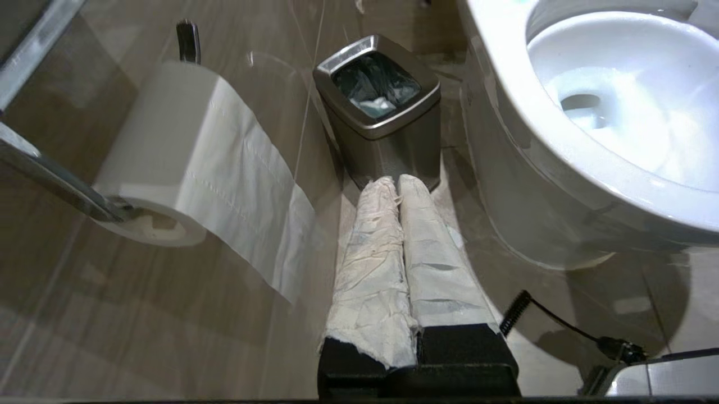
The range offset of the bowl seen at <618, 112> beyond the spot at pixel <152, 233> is thirty-seven centimetres.
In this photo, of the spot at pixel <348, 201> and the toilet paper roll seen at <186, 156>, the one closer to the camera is the toilet paper roll seen at <186, 156>.
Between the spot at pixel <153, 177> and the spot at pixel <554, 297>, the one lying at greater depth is the spot at pixel <554, 297>.
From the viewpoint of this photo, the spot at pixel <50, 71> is twenty-two centimetres away.
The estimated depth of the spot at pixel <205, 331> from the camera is thirty-six centimetres.
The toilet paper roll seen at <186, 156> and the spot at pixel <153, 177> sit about two centimetres from each other.
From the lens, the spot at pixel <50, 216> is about twenty-one centimetres away.
